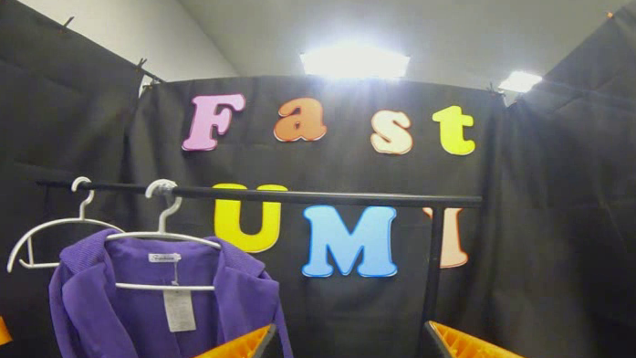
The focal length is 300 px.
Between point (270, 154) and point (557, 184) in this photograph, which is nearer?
point (557, 184)

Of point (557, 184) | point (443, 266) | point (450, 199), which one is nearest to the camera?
point (450, 199)

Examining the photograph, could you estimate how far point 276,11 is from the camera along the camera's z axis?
2365mm

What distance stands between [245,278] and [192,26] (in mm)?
2978

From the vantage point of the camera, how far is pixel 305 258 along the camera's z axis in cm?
107.8

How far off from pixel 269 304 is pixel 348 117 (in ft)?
3.26

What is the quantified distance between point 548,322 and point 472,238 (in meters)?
0.49

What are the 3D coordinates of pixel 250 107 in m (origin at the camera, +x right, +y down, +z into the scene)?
(-0.317, -0.375, 1.297)

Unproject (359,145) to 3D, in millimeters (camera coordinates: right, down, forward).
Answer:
(173, -158, 1202)

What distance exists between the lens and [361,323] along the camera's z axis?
96.0cm

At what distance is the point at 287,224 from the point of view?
1.14m

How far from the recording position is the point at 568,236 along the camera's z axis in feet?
1.96

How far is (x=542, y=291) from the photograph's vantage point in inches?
24.30

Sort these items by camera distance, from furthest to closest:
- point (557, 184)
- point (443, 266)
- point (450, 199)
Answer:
point (443, 266) → point (557, 184) → point (450, 199)

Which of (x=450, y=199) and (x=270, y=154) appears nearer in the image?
(x=450, y=199)

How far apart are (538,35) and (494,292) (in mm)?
2989

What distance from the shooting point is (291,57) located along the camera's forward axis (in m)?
3.17

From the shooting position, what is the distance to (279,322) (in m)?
0.47

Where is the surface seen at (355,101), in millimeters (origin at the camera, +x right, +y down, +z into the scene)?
(164, -399, 1282)

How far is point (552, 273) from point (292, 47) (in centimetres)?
326.0

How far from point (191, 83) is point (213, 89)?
153 millimetres

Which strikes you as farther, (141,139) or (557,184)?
(141,139)

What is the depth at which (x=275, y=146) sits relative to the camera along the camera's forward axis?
123.9 centimetres
